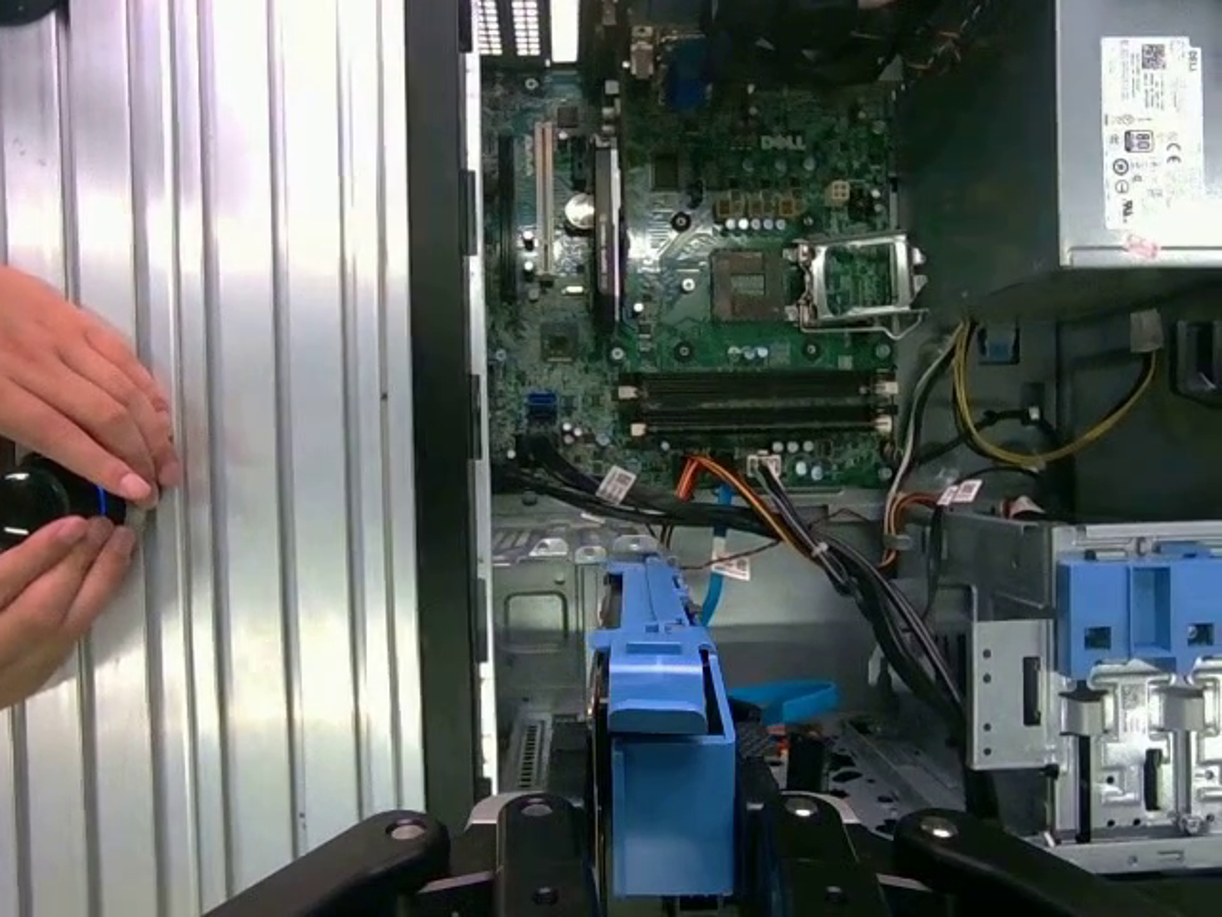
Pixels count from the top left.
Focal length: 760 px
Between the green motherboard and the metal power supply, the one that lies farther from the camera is the green motherboard.
